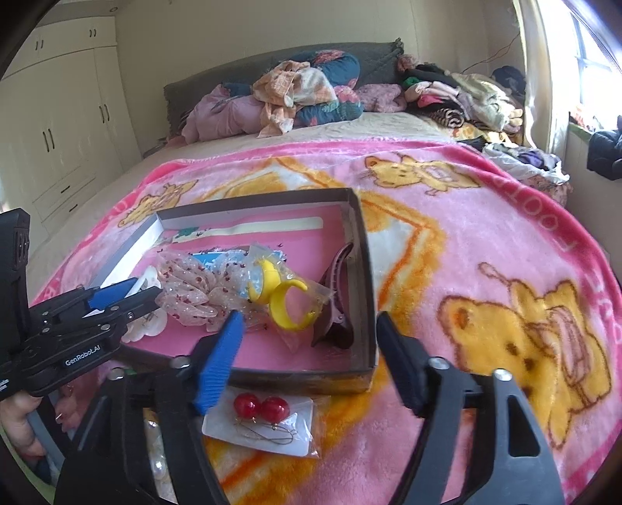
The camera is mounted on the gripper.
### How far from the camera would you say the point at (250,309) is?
Its depth is about 18.3 cm.

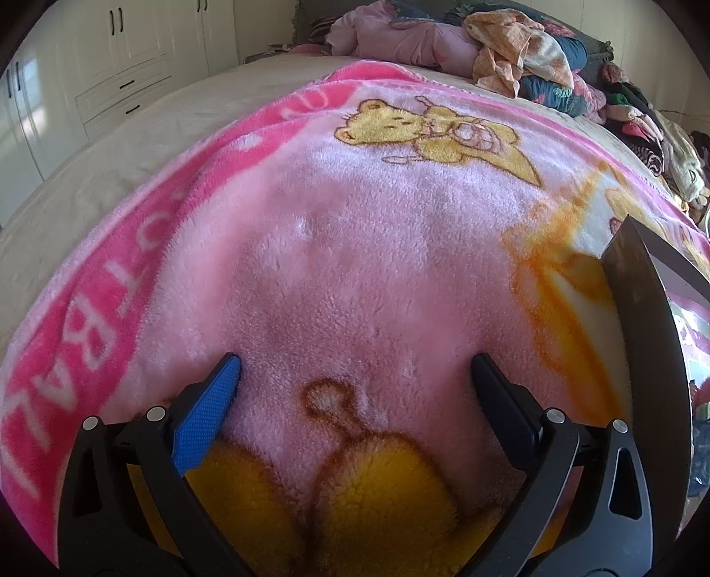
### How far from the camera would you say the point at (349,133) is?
Its depth is about 22.7 cm.

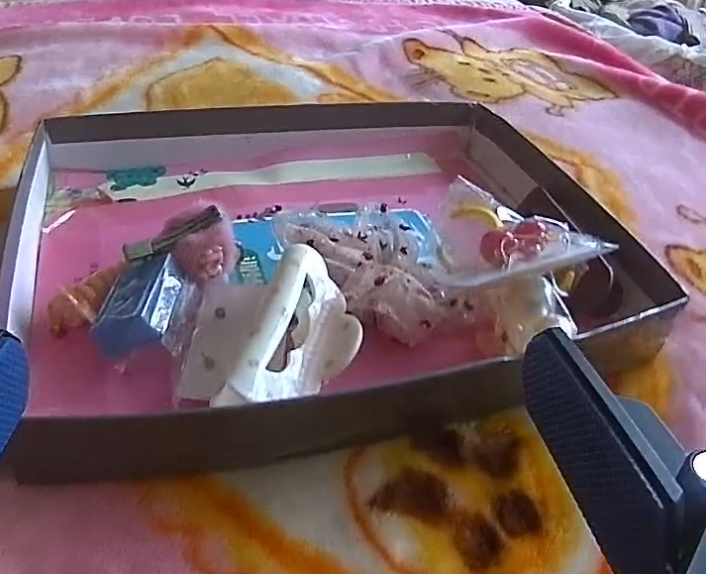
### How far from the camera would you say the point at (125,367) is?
Its depth is about 24.0 cm.

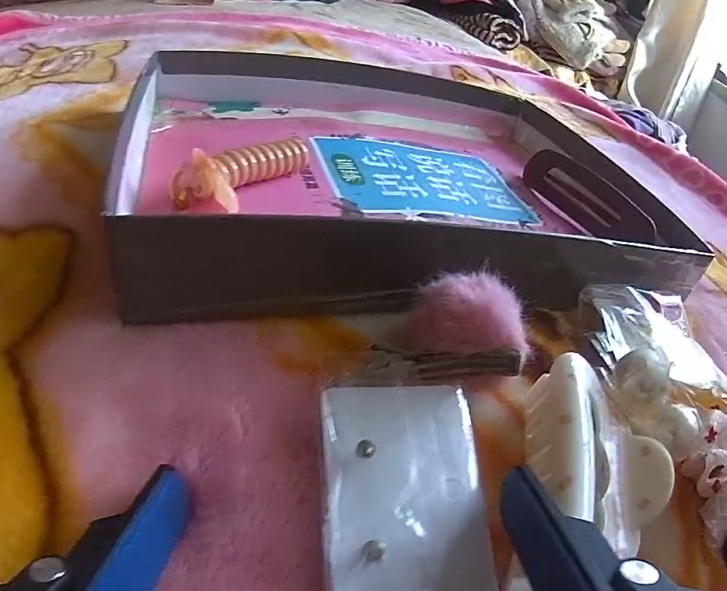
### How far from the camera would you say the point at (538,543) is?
Its depth is about 8.5 cm.

